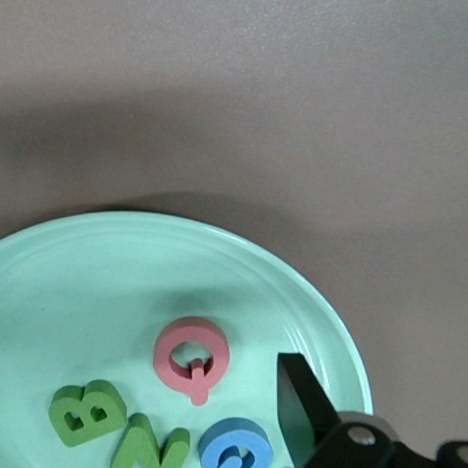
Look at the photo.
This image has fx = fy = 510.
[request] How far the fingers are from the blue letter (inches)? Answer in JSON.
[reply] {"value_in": 4.0}
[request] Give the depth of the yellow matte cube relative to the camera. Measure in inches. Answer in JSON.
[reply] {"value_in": null}
